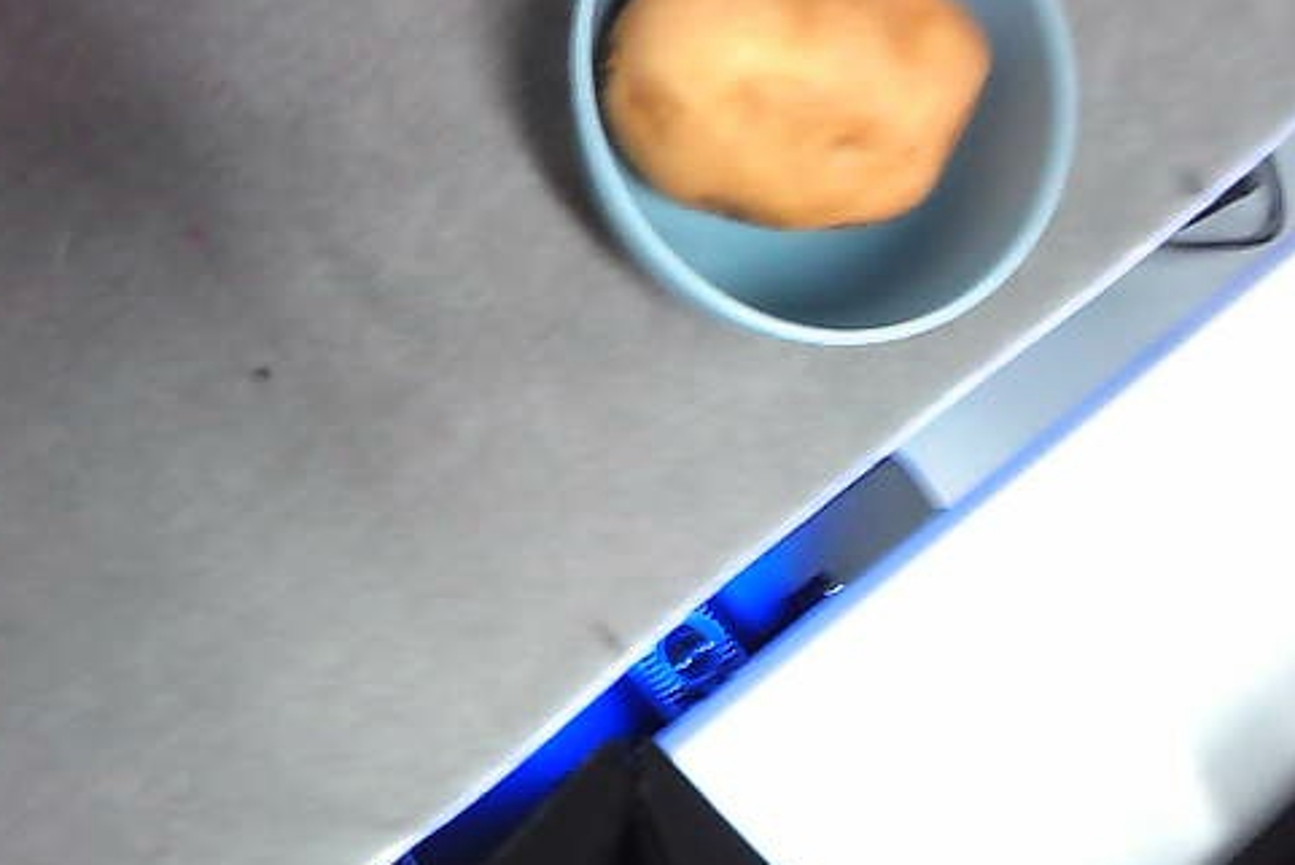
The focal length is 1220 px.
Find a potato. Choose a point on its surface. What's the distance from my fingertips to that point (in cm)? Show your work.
Where the fingertips would meet: at (638, 829), depth ≈ 12.3 cm
Potato: at (784, 90), depth ≈ 27.8 cm
Forward = object depth - fingertip depth = 27.8 - 12.3 = 15.5 cm
Right of the fingertips ≈ 3.4 cm
Down from the fingertips ≈ -13.1 cm
Straight-line distance = sqrt(forward^2 + right^2 + down^2) = sqrt(15.5^2 + 3.4^2 + (-13.1)^2) = 20.6 cm
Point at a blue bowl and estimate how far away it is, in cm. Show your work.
Location: (892, 278)
Edge pixels: (577, 115), (1075, 115)
Size in pixels = 1075 - 577 = 498 px
Actual size ≈ 11.8 cm
Distance from the camera = focal length * actual size / size in pixels = 1220 * 11.8 / 498 = 28.9 cm
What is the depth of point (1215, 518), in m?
0.350
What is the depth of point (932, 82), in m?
0.283
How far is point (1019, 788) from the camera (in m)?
0.331
